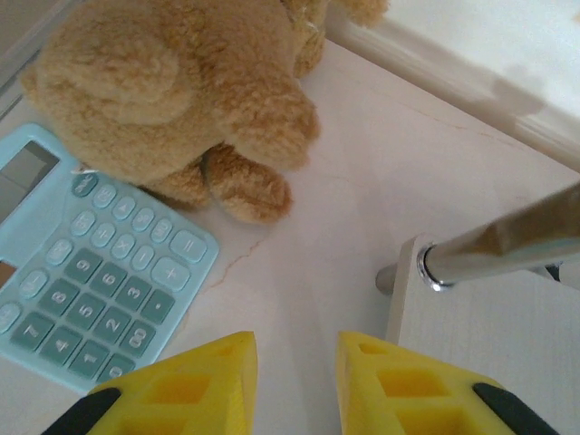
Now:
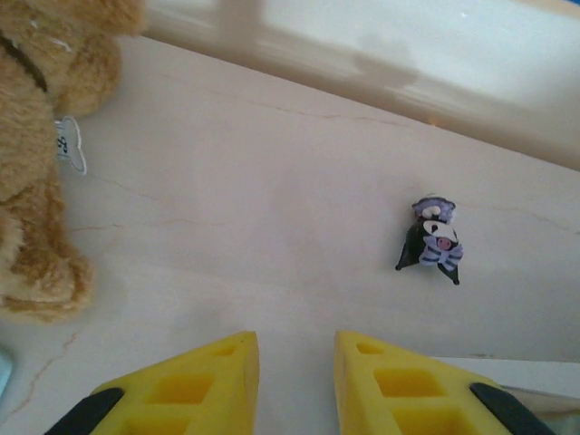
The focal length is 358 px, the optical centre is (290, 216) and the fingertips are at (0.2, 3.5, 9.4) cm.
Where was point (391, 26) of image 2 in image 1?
[541, 63]
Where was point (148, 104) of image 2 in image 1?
[324, 88]
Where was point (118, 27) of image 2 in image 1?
[369, 18]
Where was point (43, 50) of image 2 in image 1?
[301, 27]
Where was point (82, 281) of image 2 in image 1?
[290, 199]
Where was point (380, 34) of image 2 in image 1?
[526, 67]
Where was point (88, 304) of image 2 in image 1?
[287, 216]
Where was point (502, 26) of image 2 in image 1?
out of view
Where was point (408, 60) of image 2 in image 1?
[541, 92]
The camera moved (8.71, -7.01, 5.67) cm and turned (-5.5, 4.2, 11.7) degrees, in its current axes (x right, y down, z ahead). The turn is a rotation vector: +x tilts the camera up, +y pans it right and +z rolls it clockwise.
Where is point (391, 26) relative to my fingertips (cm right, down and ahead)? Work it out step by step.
Match in image 1: (541, 63)
Lens distortion: small
With the camera's turn undone = (541, 63) rotated by (5.5, -4.2, -11.7) degrees = (477, -18)
Shift in x = 477 - 391 = 86 px
Pixels from centre = 477 - 290 = 187 px
Depth = (focal length * move right - pixels from centre * move ahead) / shift = (358 * 8.71 - 187 * 5.67) / 86 = (3118.18 - 1060.29) / 86 = 2057.89 / 86 = 23.9 cm
Right of the camera ≈ 6.9 cm
Down from the camera ≈ -12.8 cm
From the fingertips = (right, down, depth) - fingertips = (6.9, -12.8, 23.9) - (0.2, 3.5, 9.4) = (6.7, -16.3, 14.5) cm
Between the fingers? no
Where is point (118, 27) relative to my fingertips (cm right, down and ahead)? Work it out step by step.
Match in image 1: (369, 18)
Lens distortion: small
With the camera's turn undone = (369, 18) rotated by (5.5, -4.2, -11.7) degrees = (299, -37)
Shift in x = 299 - 118 = 181 px
Pixels from centre = 299 - 290 = 9 px
Depth = (focal length * move right - pixels from centre * move ahead) / shift = (358 * 8.71 - 9 * 5.67) / 181 = (3118.18 - 51.03) / 181 = 3067.15 / 181 = 16.9 cm
Right of the camera ≈ -8.3 cm
Down from the camera ≈ -9.0 cm
From the fingertips = (right, down, depth) - fingertips = (-8.3, -9.0, 16.9) - (0.2, 3.5, 9.4) = (-8.5, -12.5, 7.5) cm
Between the fingers? no
